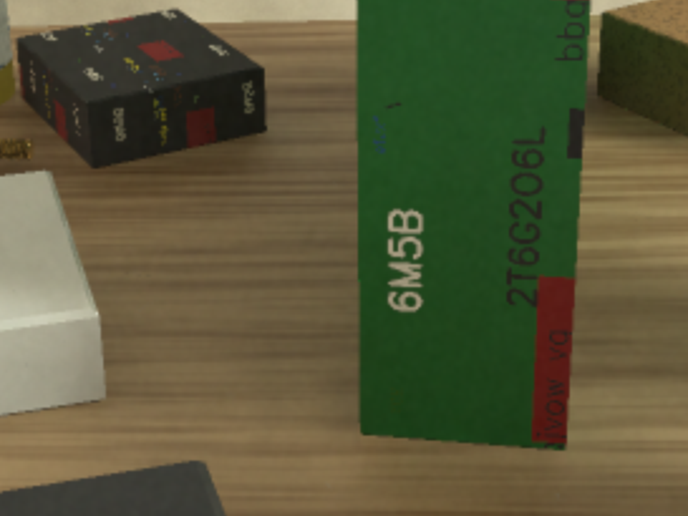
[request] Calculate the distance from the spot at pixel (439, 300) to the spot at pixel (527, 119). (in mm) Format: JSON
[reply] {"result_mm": 54}
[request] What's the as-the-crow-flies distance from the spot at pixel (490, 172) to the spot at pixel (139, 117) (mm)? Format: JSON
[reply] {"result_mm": 233}
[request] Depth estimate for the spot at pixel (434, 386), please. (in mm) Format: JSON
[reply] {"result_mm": 435}
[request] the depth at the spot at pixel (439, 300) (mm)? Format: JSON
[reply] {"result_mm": 423}
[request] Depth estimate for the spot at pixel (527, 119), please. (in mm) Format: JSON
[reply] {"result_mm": 398}
